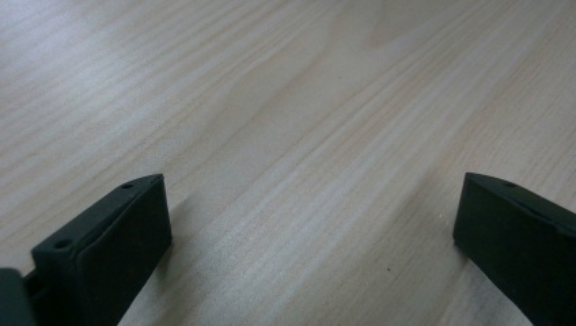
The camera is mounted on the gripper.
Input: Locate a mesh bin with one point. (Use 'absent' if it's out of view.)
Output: absent
Input: Camera-to-table at (285, 102) range? (Unit: centimeters)
(Use 'absent' if it's out of view.)
Output: Roughly 12.6 centimeters.
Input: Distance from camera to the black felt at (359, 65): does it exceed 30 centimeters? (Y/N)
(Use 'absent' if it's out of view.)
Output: absent
